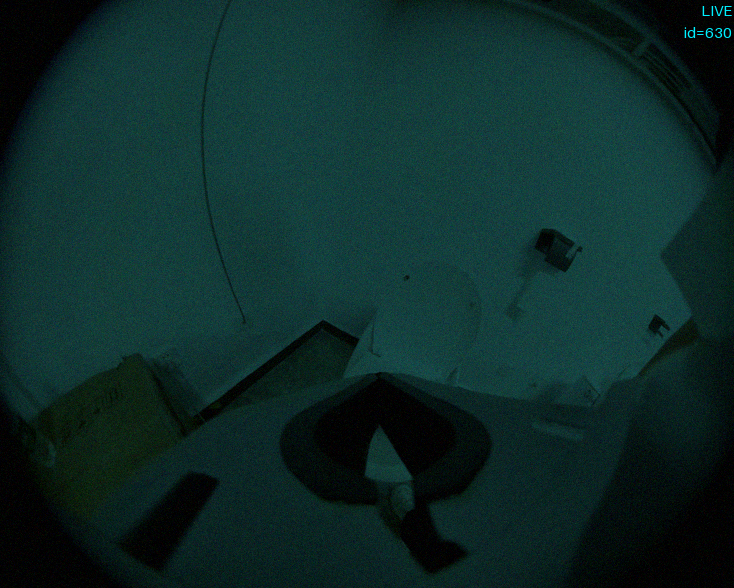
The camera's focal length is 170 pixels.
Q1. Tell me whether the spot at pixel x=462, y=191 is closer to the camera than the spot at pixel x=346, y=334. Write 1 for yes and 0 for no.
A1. 1

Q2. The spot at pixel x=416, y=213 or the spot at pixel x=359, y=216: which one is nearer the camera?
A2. the spot at pixel x=416, y=213

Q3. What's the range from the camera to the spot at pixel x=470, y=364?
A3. around 35.1 in

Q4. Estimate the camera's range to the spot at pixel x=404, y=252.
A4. around 33.2 in

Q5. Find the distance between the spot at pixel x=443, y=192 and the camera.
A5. around 26.4 in

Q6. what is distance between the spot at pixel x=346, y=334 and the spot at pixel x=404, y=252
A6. around 27.5 in

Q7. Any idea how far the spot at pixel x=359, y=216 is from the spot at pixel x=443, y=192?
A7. around 16.9 in

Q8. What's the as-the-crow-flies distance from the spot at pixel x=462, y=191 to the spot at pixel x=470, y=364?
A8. around 36.3 in

